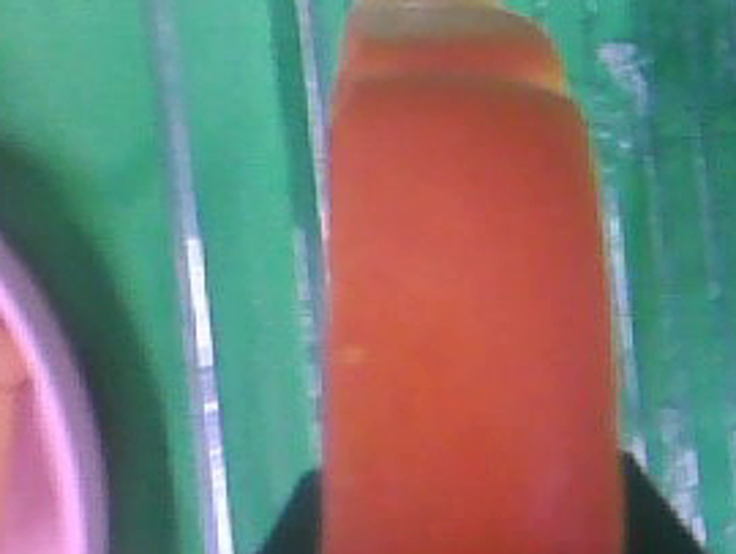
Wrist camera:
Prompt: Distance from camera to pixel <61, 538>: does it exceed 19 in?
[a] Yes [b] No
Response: b

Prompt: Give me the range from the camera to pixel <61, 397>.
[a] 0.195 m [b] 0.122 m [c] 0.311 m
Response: c

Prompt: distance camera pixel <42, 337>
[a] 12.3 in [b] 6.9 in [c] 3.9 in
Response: a

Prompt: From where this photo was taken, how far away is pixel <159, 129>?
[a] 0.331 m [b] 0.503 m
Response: a

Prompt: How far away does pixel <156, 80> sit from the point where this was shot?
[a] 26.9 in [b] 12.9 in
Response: b

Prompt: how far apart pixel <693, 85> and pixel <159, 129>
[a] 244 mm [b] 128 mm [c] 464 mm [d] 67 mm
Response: b

